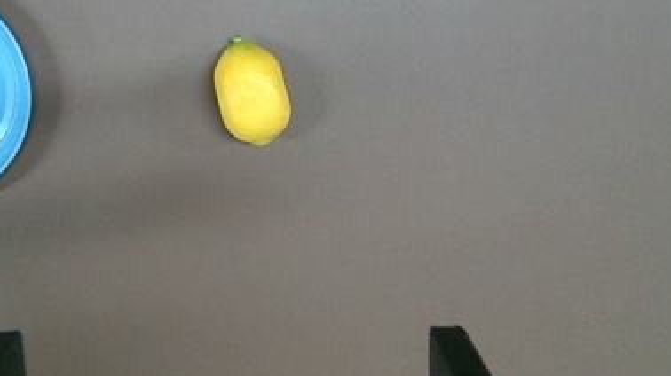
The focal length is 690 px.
the lemon forward offset from fingertips along the approach axis:
40 centimetres.
